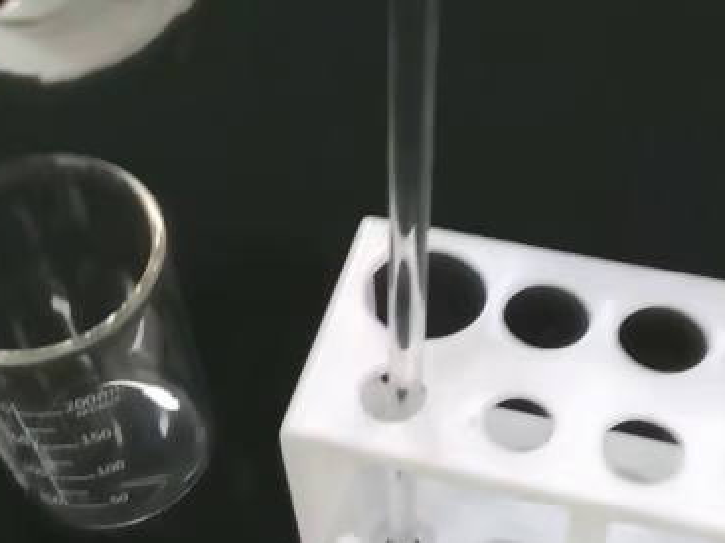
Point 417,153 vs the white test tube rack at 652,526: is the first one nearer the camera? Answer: yes
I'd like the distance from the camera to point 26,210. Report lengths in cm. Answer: approx. 33.0 cm
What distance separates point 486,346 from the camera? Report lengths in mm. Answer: approx. 293 mm
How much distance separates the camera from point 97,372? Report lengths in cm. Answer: approx. 29.9 cm
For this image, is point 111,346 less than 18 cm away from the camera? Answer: no
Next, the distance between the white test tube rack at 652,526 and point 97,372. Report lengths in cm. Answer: approx. 13.8 cm
